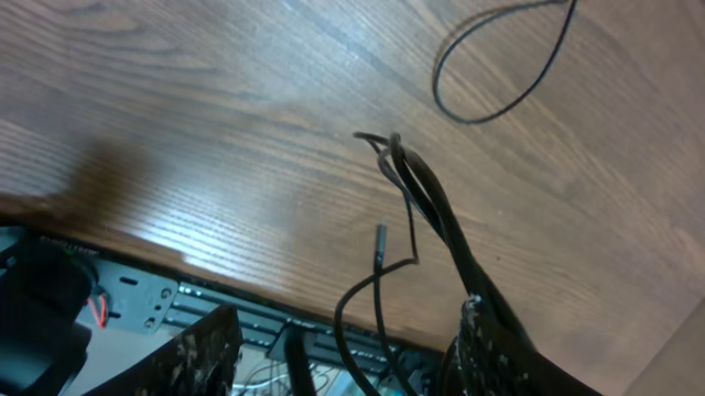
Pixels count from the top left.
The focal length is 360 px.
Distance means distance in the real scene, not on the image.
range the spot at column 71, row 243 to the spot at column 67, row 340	11.9 cm
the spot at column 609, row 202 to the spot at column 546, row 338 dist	25.9 cm
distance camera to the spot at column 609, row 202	55.2 cm
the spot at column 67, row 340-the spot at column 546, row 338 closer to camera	the spot at column 67, row 340
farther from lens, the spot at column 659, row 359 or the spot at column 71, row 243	the spot at column 659, row 359
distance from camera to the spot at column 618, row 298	65.2 cm
